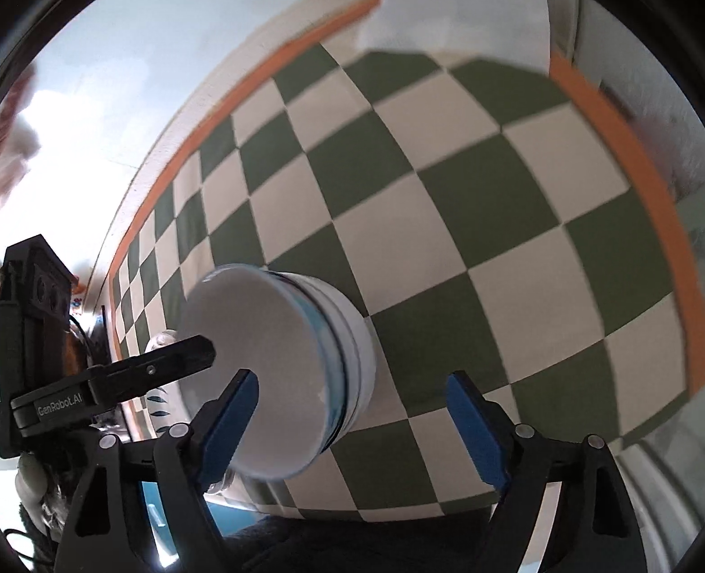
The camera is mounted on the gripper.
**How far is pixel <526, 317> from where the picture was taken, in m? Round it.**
The camera is 0.15 m from pixel <526, 317>.

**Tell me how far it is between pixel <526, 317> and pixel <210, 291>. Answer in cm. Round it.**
Somewhere around 18 cm.

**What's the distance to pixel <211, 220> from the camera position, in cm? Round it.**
About 28 cm from the camera.

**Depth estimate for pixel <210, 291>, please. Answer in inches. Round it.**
Approximately 5 in.

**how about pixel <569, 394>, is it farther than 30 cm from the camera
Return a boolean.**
False

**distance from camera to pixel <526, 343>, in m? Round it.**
It's 0.15 m away.

